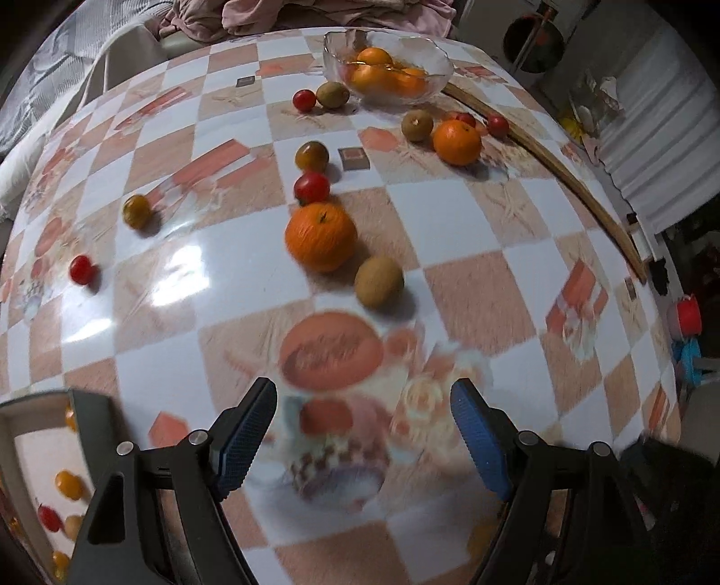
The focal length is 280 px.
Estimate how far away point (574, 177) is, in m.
0.21
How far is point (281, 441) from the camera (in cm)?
12.3
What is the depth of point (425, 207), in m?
0.17
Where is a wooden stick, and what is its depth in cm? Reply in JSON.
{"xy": [458, 94], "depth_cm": 22.3}
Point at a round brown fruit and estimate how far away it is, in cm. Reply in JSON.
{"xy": [311, 157], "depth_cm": 15.5}
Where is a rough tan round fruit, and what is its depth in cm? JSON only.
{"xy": [378, 279], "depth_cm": 13.1}
